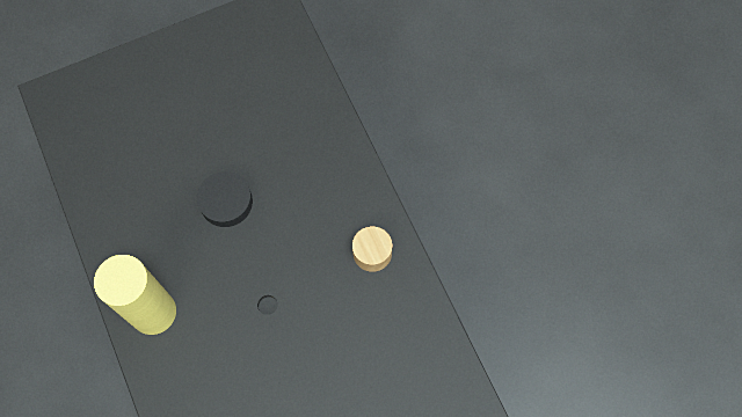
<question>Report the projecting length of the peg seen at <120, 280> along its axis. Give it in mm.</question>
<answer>47</answer>
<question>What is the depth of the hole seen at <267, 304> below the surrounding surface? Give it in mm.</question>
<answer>3</answer>
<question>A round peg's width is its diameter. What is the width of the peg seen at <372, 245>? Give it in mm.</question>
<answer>15</answer>
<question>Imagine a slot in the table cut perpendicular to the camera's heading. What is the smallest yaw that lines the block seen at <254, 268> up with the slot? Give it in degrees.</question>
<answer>65</answer>
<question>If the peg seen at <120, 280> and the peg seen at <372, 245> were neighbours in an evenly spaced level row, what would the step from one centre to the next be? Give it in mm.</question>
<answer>88</answer>
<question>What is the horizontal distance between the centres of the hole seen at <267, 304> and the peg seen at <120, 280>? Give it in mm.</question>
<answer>44</answer>
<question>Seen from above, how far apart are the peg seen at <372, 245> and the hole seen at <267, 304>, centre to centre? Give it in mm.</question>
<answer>45</answer>
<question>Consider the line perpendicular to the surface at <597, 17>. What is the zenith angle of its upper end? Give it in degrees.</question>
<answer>0</answer>
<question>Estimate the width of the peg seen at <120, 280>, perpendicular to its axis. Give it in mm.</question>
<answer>18</answer>
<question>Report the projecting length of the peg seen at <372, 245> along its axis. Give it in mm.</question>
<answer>10</answer>
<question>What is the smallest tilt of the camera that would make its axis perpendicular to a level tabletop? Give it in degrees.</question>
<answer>20</answer>
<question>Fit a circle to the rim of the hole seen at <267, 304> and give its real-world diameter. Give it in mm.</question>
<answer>8</answer>
